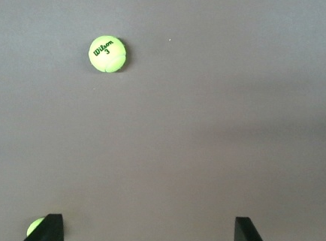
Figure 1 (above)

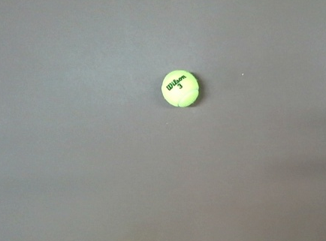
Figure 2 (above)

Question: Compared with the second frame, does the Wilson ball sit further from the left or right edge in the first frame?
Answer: Right

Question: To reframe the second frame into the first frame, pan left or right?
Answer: Right

